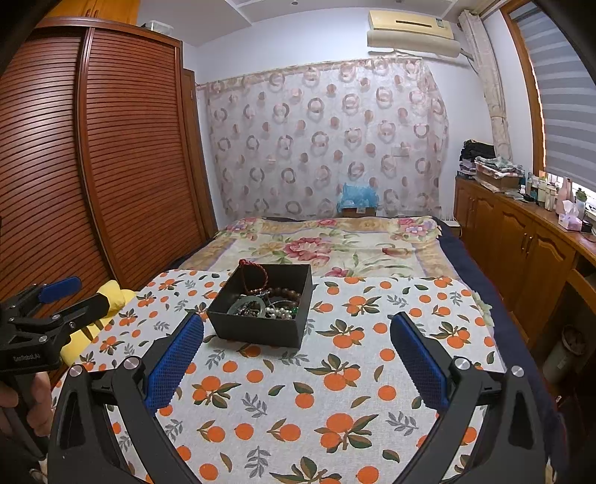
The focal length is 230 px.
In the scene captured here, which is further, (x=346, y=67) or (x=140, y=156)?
(x=346, y=67)

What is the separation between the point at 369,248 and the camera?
3.694ft

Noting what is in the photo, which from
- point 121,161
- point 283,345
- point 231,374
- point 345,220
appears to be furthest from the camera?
point 345,220

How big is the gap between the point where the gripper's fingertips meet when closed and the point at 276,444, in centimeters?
16.8

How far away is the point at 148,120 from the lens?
86.0 centimetres

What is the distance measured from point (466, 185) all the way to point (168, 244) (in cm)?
229.4

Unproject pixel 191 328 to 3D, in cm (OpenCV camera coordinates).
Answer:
(-5.0, 3.6, 9.6)

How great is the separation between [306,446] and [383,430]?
80 millimetres

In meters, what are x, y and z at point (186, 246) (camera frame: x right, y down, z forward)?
(-0.664, -0.028, 1.274)

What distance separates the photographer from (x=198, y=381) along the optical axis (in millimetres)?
248

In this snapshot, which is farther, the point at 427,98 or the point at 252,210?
the point at 252,210

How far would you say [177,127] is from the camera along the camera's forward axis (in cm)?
109.4

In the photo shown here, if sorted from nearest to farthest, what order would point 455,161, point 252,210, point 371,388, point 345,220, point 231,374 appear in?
point 371,388 < point 231,374 < point 345,220 < point 455,161 < point 252,210

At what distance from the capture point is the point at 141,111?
79.7cm

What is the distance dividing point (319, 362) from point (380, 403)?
9.5 cm

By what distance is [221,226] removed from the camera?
98.22 inches

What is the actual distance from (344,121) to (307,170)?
58.0 centimetres

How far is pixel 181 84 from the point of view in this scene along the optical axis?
1016mm

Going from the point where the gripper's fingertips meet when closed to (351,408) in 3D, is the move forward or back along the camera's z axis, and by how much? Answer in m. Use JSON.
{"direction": "forward", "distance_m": 0.073}

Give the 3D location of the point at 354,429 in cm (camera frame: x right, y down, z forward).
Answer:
(6.0, 18.3, 17.9)

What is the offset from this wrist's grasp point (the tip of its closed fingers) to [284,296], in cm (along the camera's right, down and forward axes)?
(-2.3, 4.0, 26.0)

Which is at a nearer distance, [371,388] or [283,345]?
[371,388]

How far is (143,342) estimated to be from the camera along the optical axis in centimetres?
31.0

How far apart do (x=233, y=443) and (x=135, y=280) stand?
98.6 centimetres

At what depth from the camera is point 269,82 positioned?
5.644 ft

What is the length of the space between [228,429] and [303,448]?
3.33 inches

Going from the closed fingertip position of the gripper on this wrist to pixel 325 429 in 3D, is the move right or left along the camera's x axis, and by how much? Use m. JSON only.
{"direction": "right", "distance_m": 0.028}
